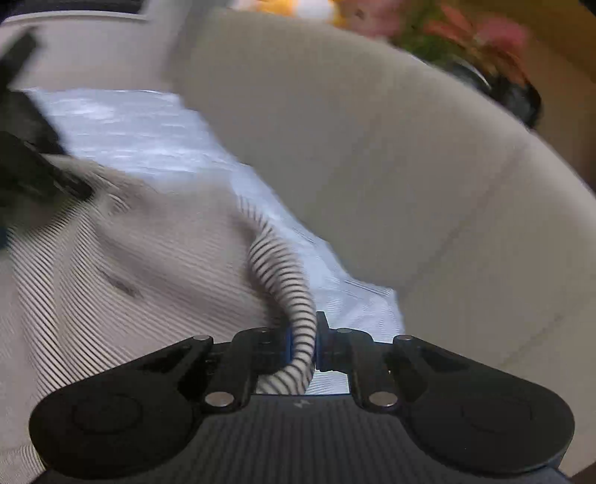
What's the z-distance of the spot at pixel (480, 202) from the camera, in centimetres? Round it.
I'd say 29 cm.
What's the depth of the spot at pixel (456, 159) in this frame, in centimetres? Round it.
Estimated at 30 cm.
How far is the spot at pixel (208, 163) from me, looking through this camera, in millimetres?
The camera is 457 mm from the spot at pixel (208, 163).
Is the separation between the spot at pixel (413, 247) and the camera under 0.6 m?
yes
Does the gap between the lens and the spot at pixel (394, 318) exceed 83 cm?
no
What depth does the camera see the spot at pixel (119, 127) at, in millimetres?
418 mm, roughly.
